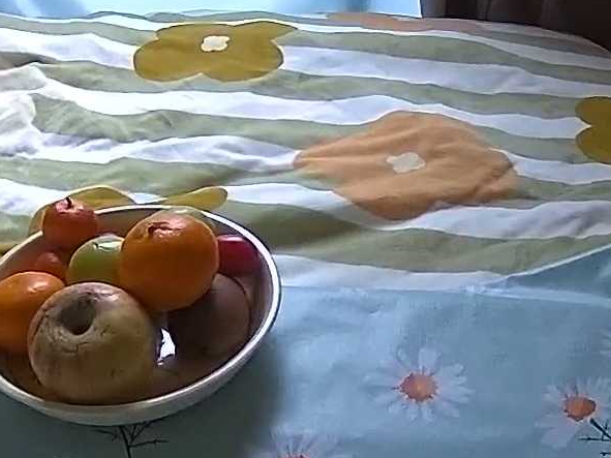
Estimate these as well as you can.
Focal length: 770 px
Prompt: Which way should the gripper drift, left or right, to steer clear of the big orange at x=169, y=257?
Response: Right

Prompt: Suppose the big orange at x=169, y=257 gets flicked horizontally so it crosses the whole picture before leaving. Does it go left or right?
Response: Right

